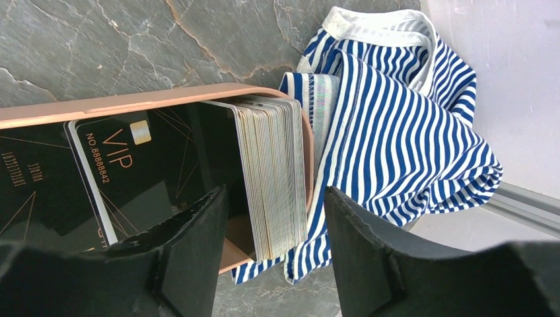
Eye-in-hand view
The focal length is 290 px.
direction to move the card holder at pixel (30, 118) to reach the blue-and-white striped cloth at pixel (382, 85), left or right: right
Pushing the card holder at pixel (30, 118) to the blue-and-white striped cloth at pixel (382, 85) moves it, in depth from the camera, farther
